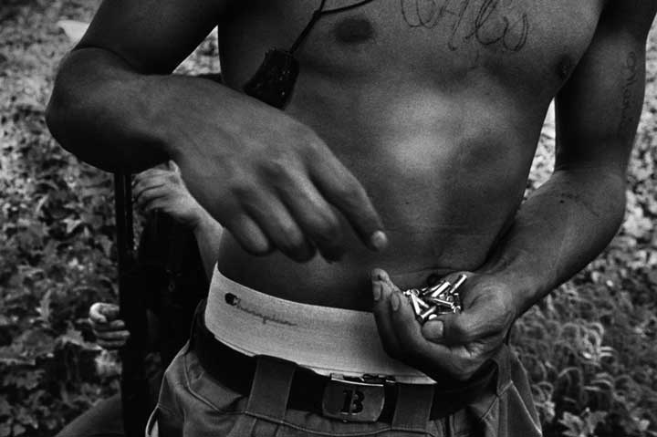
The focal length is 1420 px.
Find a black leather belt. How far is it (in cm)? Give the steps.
Pixel: (318, 384)
Endpoints: (201, 362), (474, 398)
Size in the image = √((474 - 201)² + (398 - 362)²) = 275 px
Real size ≈ 26.1 cm
Distance from the camera = focal length · real size / size in the image = 1420 · 26.1 / 275 = 134.8 cm
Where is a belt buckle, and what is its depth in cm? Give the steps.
Pixel: (354, 398)
Endpoints: (322, 400), (384, 395)
Size in the image = √((384 - 322)² + (400 - 395)²) = 62 px
Real size ≈ 5.7 cm
Distance from the camera = focal length · real size / size in the image = 1420 · 5.7 / 62 = 130.5 cm
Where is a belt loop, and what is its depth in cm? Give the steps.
Pixel: (270, 387)
Endpoints: (265, 415), (276, 358)
Size in the image = √((276 - 265)² + (415 - 358)²) = 58 px
Real size ≈ 5.4 cm
Distance from the camera = focal length · real size / size in the image = 1420 · 5.4 / 58 = 132.2 cm
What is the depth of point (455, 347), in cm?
126.4
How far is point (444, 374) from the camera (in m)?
1.27
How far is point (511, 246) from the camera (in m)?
1.41
